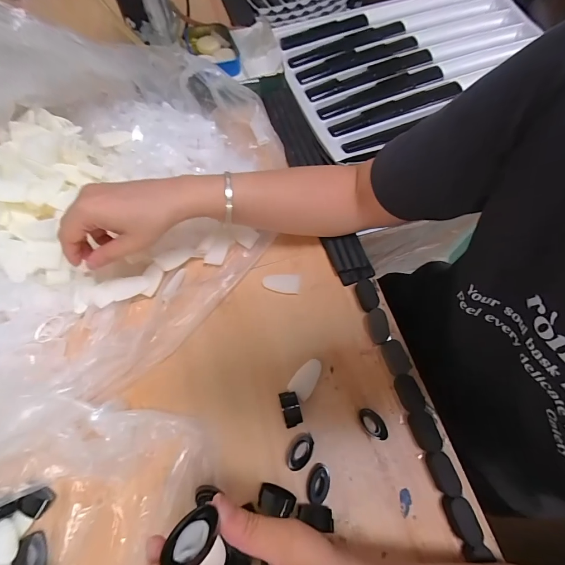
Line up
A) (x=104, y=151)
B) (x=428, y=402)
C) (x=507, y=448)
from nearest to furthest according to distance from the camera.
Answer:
(x=428, y=402), (x=507, y=448), (x=104, y=151)

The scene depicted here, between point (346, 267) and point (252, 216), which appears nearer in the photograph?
point (252, 216)

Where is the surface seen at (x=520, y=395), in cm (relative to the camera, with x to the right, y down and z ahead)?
(30.2, 14.4, 40.0)

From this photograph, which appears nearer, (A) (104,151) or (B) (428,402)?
(B) (428,402)

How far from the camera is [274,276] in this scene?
381mm

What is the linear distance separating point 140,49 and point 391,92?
397 millimetres

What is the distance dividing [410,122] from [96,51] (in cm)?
46.2

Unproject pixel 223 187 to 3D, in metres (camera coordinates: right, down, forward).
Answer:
(-0.058, -0.093, 0.310)

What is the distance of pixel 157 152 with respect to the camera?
0.433 m

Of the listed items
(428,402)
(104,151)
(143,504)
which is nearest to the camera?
(143,504)

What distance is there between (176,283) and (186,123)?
246 millimetres

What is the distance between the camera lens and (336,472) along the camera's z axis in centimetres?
31.1

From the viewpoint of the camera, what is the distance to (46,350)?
344mm

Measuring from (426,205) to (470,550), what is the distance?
1.031 ft

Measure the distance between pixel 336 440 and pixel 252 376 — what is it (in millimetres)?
110

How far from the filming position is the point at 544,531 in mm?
390

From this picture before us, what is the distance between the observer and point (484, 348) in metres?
0.427

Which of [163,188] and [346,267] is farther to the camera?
[346,267]

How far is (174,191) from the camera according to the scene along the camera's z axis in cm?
28.8

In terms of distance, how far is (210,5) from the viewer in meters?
0.686

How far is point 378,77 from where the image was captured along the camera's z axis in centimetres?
55.6

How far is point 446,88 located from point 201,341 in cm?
58.1

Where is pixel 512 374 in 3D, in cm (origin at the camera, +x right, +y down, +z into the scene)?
(29.8, 12.0, 40.9)
